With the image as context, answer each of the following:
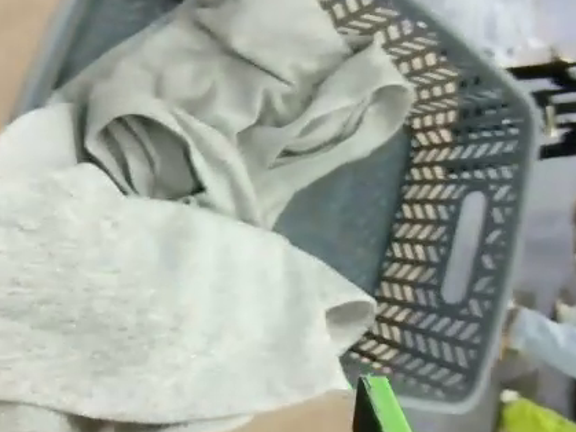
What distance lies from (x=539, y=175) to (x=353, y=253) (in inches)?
83.58

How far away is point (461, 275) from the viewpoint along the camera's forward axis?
1.126 ft

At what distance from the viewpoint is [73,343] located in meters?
0.114

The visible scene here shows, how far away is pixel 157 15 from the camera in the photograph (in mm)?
311

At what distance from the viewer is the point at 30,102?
0.565ft

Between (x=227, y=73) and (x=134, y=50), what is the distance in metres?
0.060

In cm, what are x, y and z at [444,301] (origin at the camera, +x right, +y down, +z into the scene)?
(11.4, 6.0, 34.6)

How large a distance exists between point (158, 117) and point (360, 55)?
0.131 m

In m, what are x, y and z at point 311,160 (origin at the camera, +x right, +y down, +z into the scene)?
(0.015, -0.036, 0.322)

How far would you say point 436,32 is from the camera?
285mm

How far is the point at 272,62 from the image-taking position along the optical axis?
0.958 feet

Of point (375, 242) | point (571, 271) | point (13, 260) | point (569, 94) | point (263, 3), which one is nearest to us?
point (13, 260)

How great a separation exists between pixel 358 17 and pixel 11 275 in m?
0.253

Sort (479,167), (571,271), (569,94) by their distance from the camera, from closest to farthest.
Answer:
(479,167), (569,94), (571,271)

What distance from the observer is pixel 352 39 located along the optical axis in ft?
1.029

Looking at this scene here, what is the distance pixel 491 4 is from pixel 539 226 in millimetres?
1027

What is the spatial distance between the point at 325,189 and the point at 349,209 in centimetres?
2.8

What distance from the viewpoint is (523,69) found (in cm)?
113.4

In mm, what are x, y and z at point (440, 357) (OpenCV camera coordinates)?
(108, 96, 330)

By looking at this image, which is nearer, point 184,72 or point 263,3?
point 263,3

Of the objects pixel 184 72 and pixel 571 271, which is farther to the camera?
pixel 571 271

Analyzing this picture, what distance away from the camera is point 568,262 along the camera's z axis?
2.353 meters

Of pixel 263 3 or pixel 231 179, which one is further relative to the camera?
pixel 231 179
